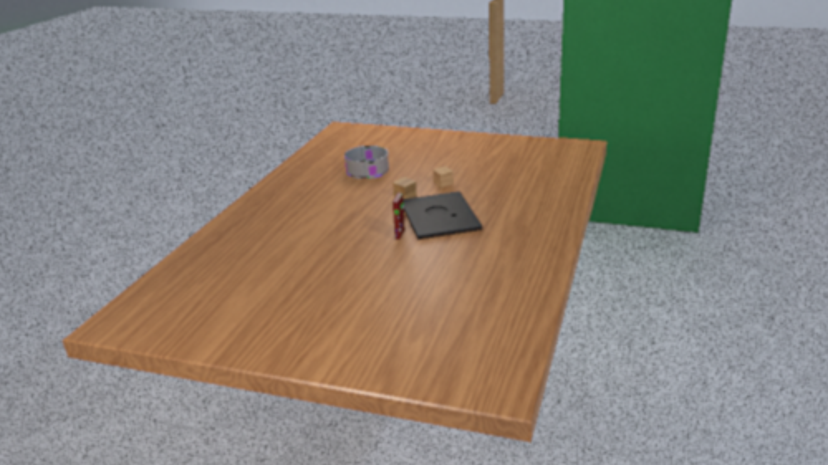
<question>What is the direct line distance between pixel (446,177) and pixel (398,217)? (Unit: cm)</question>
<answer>20 cm</answer>
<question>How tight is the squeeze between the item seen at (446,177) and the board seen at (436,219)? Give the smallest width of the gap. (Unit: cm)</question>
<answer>4 cm</answer>
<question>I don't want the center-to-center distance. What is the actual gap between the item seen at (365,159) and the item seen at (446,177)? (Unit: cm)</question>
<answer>10 cm</answer>
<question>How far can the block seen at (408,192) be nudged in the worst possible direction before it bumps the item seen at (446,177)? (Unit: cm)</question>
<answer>5 cm</answer>
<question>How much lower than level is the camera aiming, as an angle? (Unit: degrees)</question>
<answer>28°</answer>
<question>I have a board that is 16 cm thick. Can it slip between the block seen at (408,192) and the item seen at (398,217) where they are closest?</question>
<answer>Nope</answer>
